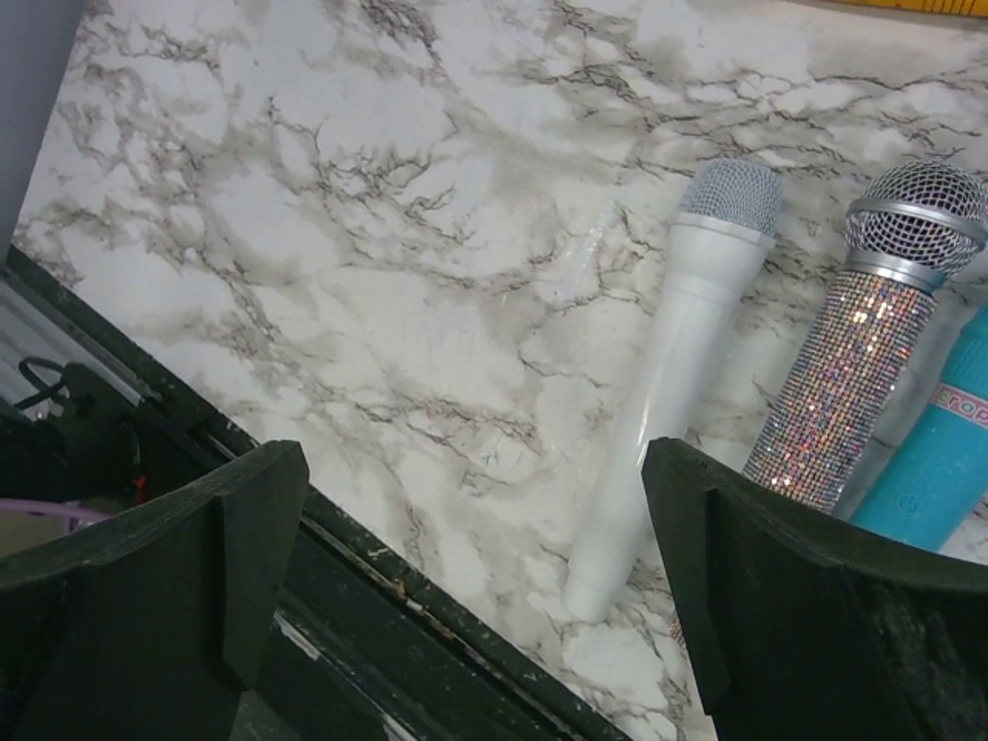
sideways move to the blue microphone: right by 7 inches
